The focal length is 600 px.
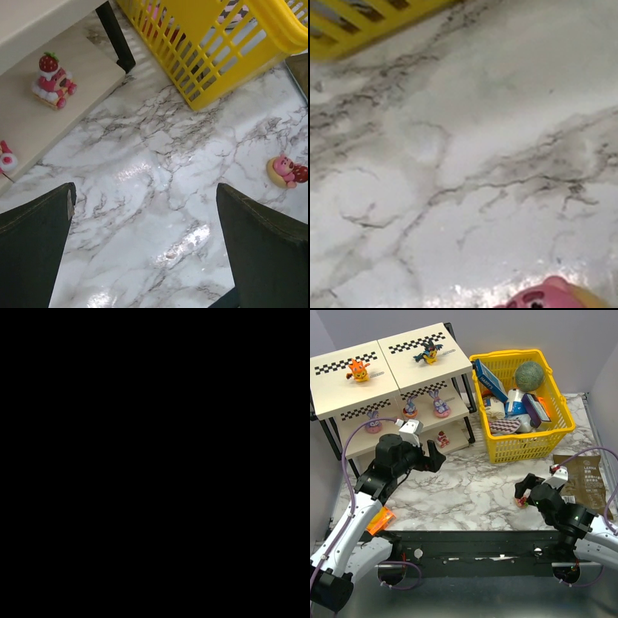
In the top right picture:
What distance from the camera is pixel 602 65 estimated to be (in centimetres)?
28.1

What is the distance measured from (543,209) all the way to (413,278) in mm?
71

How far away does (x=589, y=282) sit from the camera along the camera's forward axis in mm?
253

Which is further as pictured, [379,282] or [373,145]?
[373,145]

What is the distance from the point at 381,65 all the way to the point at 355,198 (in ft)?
0.24

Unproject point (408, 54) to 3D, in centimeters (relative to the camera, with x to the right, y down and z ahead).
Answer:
(-2.9, -5.1, 32.5)

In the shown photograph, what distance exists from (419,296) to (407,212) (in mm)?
43

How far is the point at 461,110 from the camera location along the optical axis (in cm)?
30.3

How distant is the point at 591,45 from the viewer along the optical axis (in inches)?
11.28

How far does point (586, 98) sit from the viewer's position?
0.917 feet

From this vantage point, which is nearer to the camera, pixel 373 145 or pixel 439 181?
pixel 439 181

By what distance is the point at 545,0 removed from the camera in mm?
303

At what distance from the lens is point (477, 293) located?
271 millimetres

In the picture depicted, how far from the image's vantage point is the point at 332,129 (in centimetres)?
33.1

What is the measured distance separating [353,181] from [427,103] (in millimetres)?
56

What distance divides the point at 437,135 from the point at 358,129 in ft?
0.16

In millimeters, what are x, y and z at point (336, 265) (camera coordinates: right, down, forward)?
(-65, 57, 305)

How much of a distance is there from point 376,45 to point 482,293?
0.15 meters

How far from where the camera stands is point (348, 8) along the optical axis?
29.4cm

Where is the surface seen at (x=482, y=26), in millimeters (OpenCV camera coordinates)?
(9, -63, 313)
